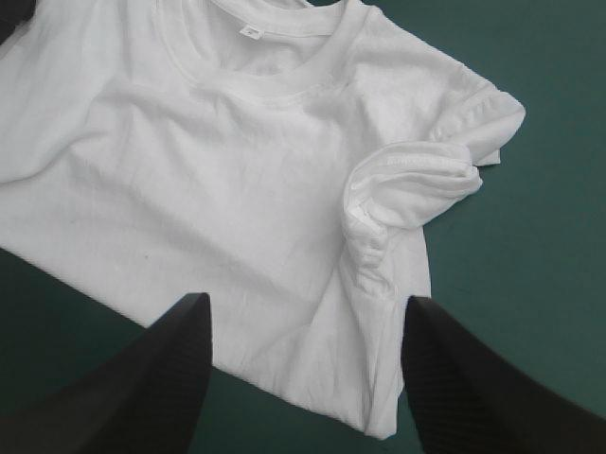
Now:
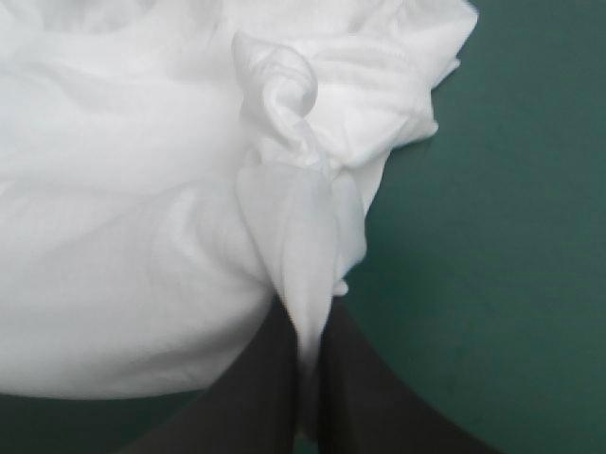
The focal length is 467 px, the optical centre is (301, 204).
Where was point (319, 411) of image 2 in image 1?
on the gripper
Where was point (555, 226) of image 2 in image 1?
[531, 309]
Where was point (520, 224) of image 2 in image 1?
[506, 302]
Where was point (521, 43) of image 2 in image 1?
[529, 172]
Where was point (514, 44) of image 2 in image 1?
[524, 172]
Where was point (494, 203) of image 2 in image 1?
[490, 282]
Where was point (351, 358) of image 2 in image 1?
on the gripper
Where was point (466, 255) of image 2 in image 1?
[462, 316]
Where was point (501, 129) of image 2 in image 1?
[504, 229]
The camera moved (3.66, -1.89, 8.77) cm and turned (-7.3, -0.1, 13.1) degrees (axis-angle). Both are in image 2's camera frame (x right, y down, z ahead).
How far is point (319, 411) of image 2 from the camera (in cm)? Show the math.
Match in image 1: it moves with the camera, so can't triangulate
Depth by eye: about 9.8 cm
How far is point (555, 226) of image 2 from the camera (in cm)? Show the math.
Match in image 1: (531, 309)
Lens distortion: small
Without the rotation = (531, 309) rotated by (7.3, 0.1, -13.1) degrees = (540, 195)
Disparity in y = 195 - 226 = -31 px
Pixels from centre = 195 - 204 = -9 px
Depth = (focal length * move down - pixels from centre * move ahead) / disparity = (467 * (-1.89) - (-9) * 8.77) / (-31) = (-882.63 - (-78.93)) / (-31) = -803.7 / (-31) = 25.9 cm
